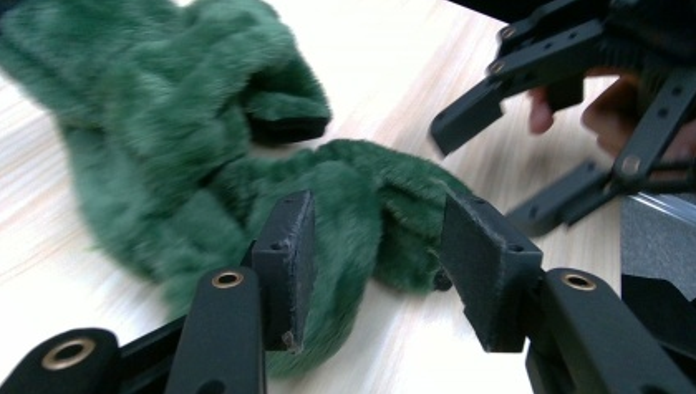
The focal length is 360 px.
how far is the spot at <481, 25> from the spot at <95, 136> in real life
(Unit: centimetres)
33.9 cm
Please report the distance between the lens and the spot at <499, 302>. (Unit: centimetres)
7.2 cm
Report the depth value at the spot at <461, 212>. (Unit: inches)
3.6 in
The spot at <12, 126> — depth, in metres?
0.198 m
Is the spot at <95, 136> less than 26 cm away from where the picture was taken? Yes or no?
yes
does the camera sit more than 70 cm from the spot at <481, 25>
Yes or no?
no
